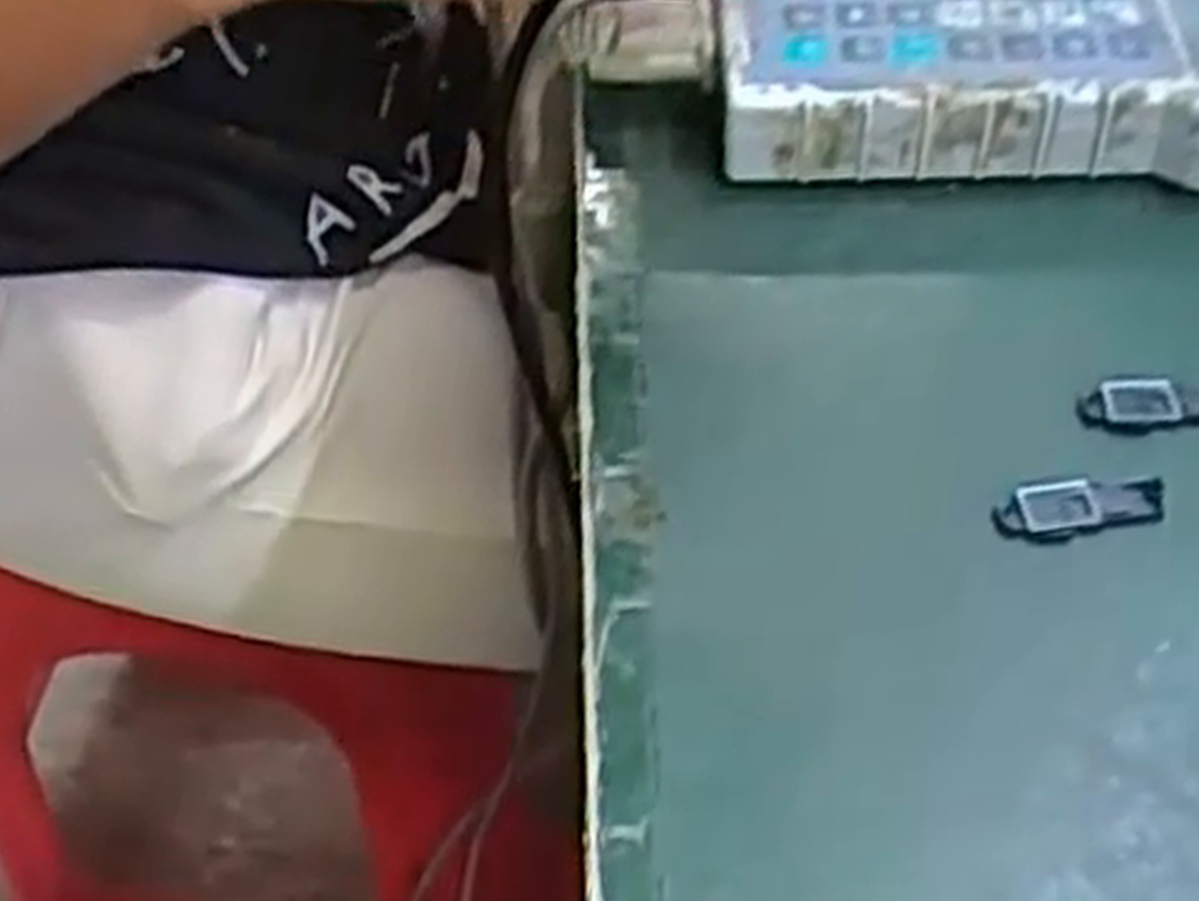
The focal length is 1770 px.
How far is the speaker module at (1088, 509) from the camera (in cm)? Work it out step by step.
Endpoints: (991, 516), (1164, 498)
Real size ≈ 4.1 cm
Size in the image = √((1164 − 991)² + (516 − 498)²) = 174 px
Depth = focal length × real size ÷ size in the image = 1770 × 4.1 ÷ 174 = 41.7 cm
